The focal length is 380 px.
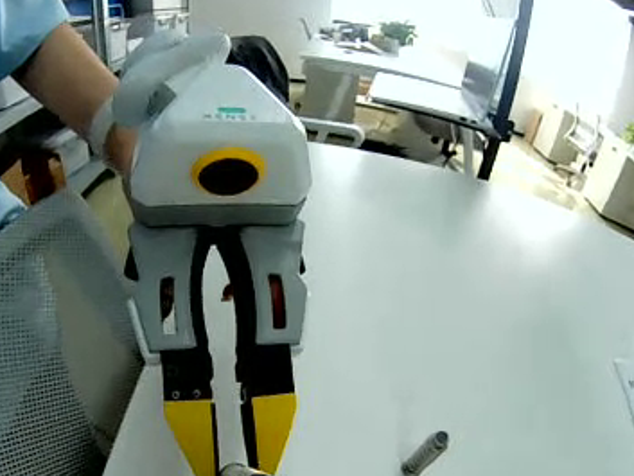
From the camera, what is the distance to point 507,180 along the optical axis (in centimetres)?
306.6

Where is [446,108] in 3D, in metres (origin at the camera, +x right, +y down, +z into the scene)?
(0.292, -0.294, 0.784)

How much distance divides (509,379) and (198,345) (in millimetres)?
329

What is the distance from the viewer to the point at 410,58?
289.0 cm

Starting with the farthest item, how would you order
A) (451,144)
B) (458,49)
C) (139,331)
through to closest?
1. (458,49)
2. (451,144)
3. (139,331)

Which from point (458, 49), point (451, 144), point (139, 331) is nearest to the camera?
point (139, 331)

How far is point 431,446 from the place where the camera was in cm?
21.8

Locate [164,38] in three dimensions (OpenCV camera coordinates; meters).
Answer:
(-0.056, -0.084, 0.130)

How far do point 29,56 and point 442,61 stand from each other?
3910 mm

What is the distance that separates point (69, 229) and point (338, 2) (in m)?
4.302

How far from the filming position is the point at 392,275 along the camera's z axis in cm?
43.6

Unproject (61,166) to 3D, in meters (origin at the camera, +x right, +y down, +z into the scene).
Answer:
(-1.247, -0.427, 1.592)

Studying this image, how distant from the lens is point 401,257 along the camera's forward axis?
470 mm

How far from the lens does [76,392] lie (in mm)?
250

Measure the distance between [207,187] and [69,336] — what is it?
22.7 cm

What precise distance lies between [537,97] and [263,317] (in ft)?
16.203

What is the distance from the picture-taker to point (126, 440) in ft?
0.745

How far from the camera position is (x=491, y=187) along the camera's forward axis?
724mm

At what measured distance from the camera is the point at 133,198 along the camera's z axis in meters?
0.145

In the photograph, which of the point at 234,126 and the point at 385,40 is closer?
the point at 234,126

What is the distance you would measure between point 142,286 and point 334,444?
0.196 meters

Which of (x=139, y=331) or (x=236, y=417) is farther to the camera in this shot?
(x=236, y=417)

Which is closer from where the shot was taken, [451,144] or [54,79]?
[54,79]
